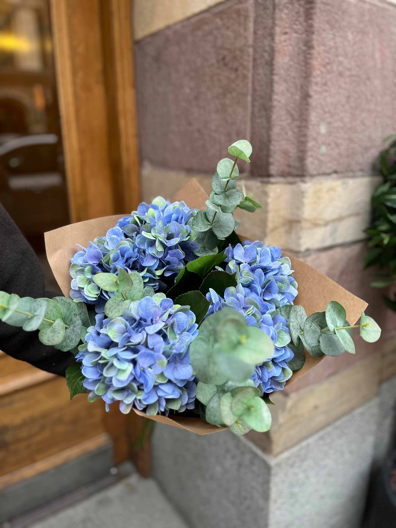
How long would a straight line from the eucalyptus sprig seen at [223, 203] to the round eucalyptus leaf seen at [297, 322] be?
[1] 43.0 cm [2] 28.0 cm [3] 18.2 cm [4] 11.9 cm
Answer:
3
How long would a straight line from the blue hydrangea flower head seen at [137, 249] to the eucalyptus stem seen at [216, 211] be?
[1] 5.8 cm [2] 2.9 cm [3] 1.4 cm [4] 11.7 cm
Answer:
4
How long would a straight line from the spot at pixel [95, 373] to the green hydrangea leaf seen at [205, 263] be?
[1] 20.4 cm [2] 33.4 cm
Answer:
1
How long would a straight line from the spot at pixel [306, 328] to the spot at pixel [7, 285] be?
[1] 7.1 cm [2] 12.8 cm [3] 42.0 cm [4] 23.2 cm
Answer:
3
